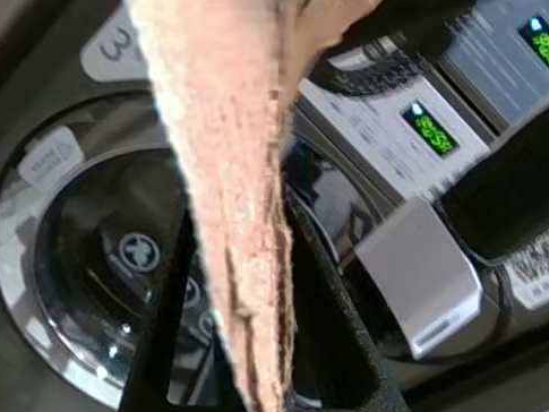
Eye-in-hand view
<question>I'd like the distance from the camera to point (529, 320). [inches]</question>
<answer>34.8</answer>
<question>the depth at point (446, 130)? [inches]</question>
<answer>29.7</answer>
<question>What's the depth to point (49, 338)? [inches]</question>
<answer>41.3</answer>
